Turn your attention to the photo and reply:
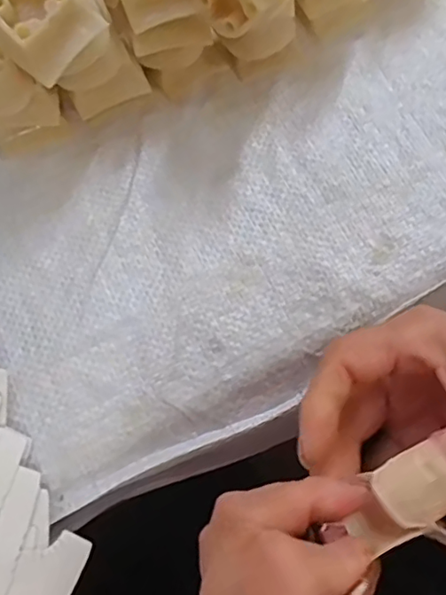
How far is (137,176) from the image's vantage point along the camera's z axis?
0.982ft

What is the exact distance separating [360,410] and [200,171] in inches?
5.89

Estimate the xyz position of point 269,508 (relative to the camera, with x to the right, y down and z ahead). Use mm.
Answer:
(15, 66, 178)

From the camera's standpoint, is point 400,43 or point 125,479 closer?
point 125,479

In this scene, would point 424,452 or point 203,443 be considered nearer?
point 424,452

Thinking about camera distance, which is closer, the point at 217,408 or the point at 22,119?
the point at 217,408

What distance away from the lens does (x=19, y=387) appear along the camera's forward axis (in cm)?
26.1

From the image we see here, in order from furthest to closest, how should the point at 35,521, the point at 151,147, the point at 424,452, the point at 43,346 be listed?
the point at 151,147, the point at 43,346, the point at 35,521, the point at 424,452

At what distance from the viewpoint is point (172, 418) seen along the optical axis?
0.851 ft

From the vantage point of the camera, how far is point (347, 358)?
20.3 cm

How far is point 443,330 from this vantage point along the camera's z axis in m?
0.198

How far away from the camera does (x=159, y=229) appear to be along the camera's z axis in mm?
289

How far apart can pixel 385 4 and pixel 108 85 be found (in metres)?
0.163

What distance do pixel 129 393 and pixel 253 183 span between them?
123mm

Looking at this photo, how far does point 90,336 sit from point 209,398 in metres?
0.062

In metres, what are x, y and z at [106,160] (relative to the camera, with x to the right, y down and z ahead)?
(-0.060, -0.071, 0.304)

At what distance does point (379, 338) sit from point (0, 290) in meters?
0.182

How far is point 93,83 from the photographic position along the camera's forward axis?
0.292m

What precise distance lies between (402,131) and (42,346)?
213 mm

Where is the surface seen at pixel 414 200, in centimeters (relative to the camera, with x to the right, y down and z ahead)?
(9.6, -4.8, 29.2)

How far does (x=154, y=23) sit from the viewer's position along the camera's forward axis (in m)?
0.282

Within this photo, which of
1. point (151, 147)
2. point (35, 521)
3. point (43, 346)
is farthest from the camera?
point (151, 147)

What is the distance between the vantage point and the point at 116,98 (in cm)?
30.1
